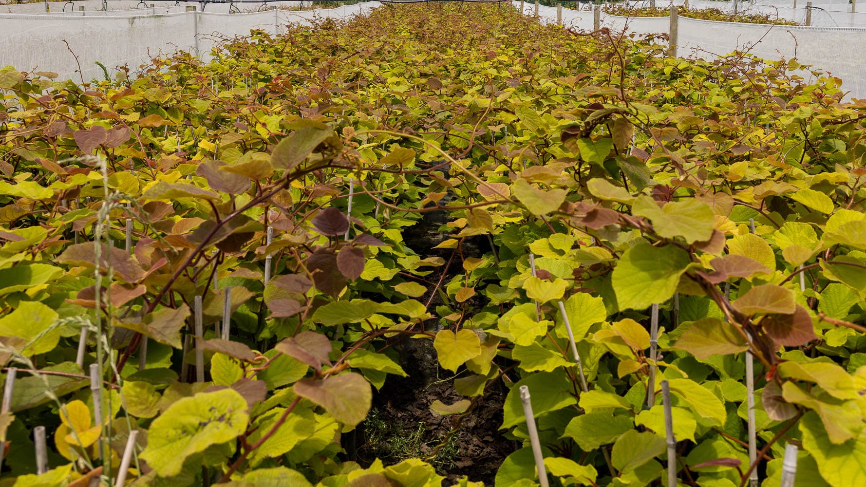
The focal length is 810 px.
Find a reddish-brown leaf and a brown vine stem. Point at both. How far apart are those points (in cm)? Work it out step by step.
Reddish-brown leaf: at (230, 348), depth ~ 108.1 cm
Brown vine stem: at (202, 248), depth ~ 113.6 cm
Difference across the image ~ 14.3 cm
Depth difference = 113.6 - 108.1 = 5.5 cm
Straight-line distance = sqrt(difference across the image**2 + depth difference**2) = sqrt(14.3**2 + 5.5**2) = 15.3 cm
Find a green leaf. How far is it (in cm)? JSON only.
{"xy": [194, 428], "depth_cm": 93.9}
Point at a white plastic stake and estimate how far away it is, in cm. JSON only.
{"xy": [652, 355], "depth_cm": 123.1}
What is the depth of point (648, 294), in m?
1.05
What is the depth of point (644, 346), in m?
1.21
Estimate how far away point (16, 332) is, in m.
1.09
